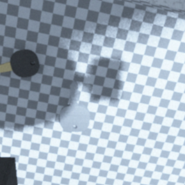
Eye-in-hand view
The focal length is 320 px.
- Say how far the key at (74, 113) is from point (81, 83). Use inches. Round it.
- The distance is about 1 in.
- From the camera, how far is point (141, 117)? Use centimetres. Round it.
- Around 27 cm.
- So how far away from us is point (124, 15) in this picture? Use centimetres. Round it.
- Estimated at 23 cm.
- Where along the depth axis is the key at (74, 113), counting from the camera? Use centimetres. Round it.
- Estimated at 26 cm.
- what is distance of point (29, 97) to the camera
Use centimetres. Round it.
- Close to 26 cm.
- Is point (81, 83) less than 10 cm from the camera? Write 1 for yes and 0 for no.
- 0
